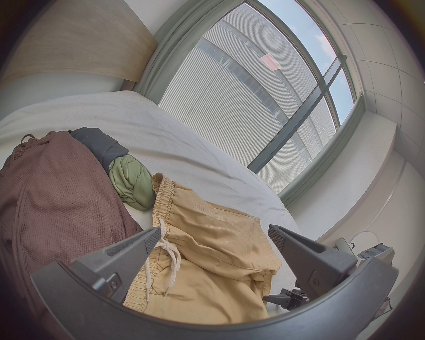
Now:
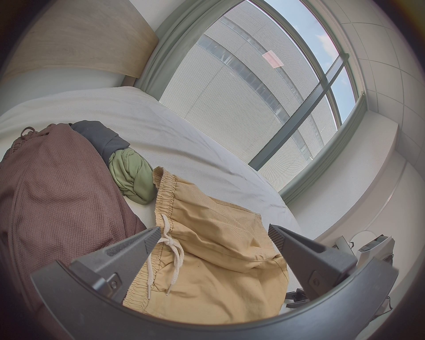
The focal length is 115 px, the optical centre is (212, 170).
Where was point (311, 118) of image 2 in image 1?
[309, 120]
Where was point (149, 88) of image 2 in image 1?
[148, 92]
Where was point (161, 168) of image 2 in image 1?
[160, 175]
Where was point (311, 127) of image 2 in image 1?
[310, 128]
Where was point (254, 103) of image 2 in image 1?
[253, 106]
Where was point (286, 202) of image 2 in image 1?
[286, 204]
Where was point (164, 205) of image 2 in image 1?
[161, 209]
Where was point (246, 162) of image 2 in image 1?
[245, 165]
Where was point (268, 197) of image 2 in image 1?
[267, 200]
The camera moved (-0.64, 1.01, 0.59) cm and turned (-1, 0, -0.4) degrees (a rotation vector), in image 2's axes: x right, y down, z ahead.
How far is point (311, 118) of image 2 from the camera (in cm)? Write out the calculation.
In image 1: (309, 120)
Lens distortion: too large to triangulate
Estimated depth ≈ 114.6 cm
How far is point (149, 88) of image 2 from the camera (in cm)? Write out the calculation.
In image 1: (148, 92)
Lens distortion: too large to triangulate
Estimated depth ≈ 78.1 cm
